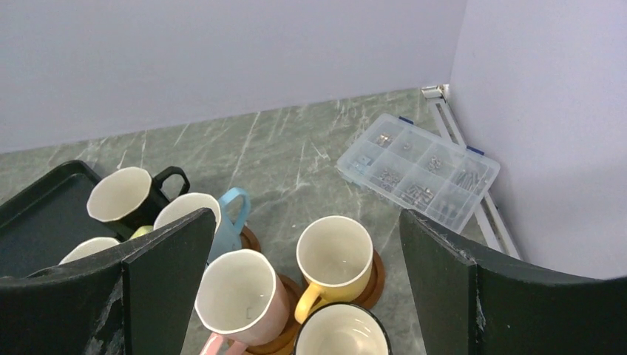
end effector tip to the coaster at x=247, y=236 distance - 35 cm
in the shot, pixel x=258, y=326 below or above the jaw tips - below
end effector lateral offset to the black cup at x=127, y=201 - left 25 cm
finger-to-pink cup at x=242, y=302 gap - 30 cm
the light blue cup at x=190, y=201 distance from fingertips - 29 cm
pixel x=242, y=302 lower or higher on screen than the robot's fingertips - lower
